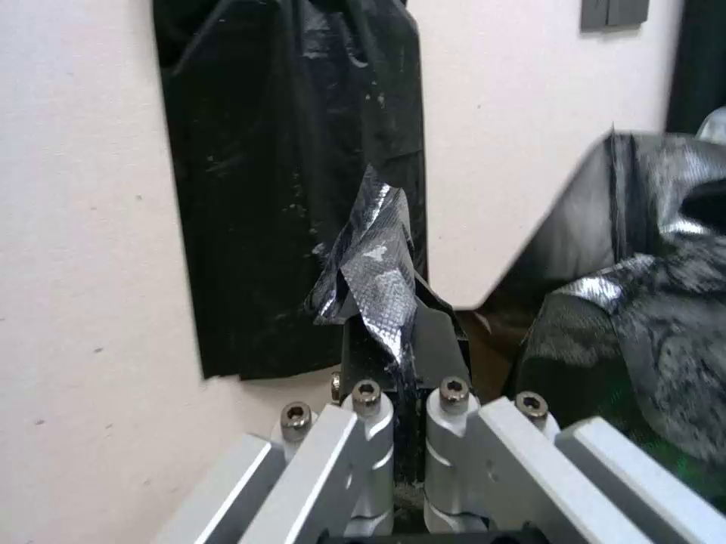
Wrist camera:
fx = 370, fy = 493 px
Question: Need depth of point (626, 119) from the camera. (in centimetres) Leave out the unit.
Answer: 48.2

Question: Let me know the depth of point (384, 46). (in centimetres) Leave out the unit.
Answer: 39.3

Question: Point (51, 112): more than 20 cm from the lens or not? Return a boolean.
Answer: True

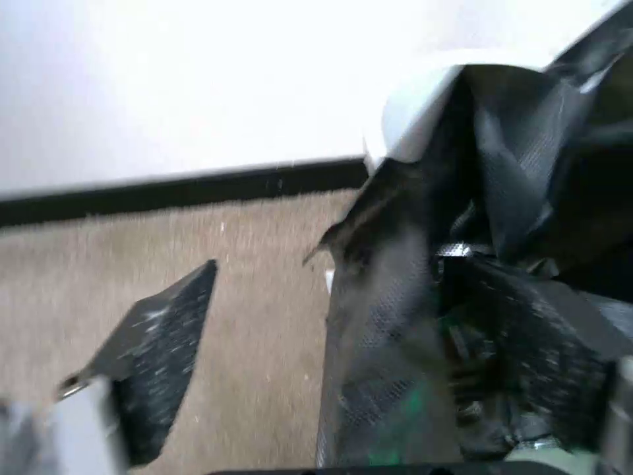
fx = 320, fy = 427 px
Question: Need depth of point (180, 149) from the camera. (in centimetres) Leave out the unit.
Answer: 54.4

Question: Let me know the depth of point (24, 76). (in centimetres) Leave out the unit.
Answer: 44.9

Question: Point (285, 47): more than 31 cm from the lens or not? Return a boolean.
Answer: True

